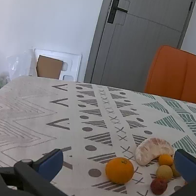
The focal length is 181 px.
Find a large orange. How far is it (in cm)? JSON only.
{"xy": [119, 170], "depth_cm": 22.6}
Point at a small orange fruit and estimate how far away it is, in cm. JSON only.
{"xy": [165, 159], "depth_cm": 28.3}
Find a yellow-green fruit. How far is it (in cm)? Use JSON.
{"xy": [164, 171], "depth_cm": 25.3}
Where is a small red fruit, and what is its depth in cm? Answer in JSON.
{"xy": [159, 185], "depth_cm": 23.1}
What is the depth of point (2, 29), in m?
1.313
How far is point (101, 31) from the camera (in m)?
1.539
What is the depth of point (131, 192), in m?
0.228
